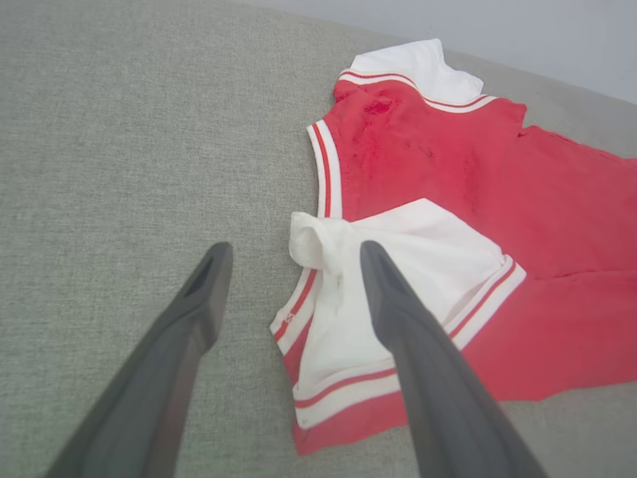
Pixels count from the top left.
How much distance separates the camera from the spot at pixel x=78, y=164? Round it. approximately 18 centimeters
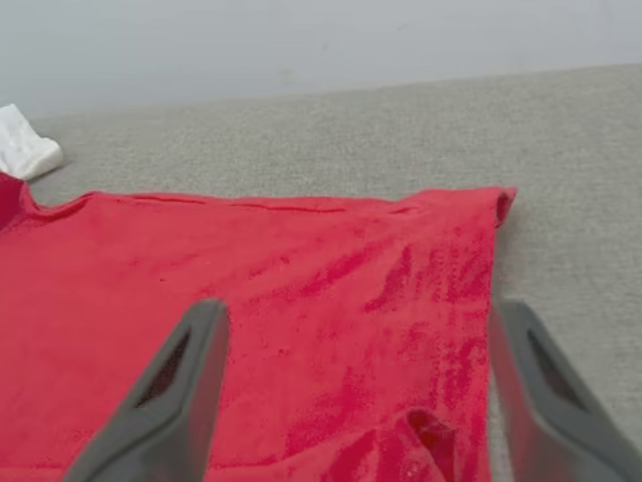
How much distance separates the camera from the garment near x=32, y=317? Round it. approximately 27 centimeters
